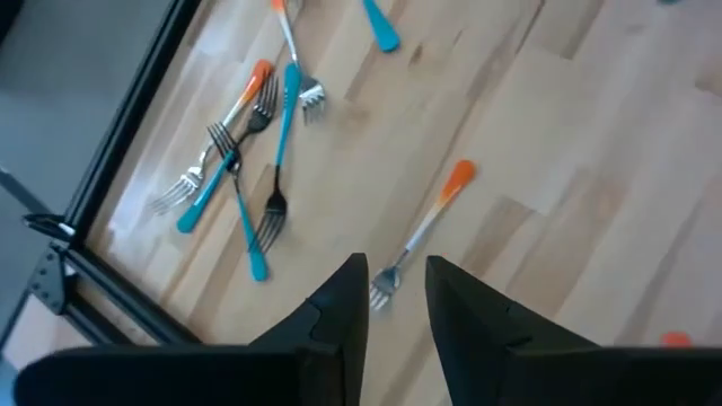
Q: distance between the surface at (x=137, y=93) and the surface at (x=692, y=124)?
Answer:
Between the surface at (x=137, y=93) and the surface at (x=692, y=124), the distance is 547 mm.
Q: distance between the surface at (x=225, y=264) and the surface at (x=657, y=150)?
Answer:
Between the surface at (x=225, y=264) and the surface at (x=657, y=150), the distance is 412 mm.
Q: distance between the surface at (x=678, y=241) and the surface at (x=588, y=60)?
Answer:
Between the surface at (x=678, y=241) and the surface at (x=588, y=60), the distance is 162 mm.
Depth of the surface at (x=225, y=264) from the viewer?
Answer:
In this image, the depth of the surface at (x=225, y=264) is roughly 394 mm.
Report the depth value at the surface at (x=588, y=60).
Answer:
The depth of the surface at (x=588, y=60) is 306 mm.
Which is the far one, the surface at (x=678, y=241) or the surface at (x=137, y=93)?
Answer:
Checking the surface at (x=678, y=241) against the surface at (x=137, y=93), the farther from the camera turns out to be the surface at (x=137, y=93).
Depth of the surface at (x=692, y=124) from the viewer?
Answer:
The camera is separated from the surface at (x=692, y=124) by 281 mm.
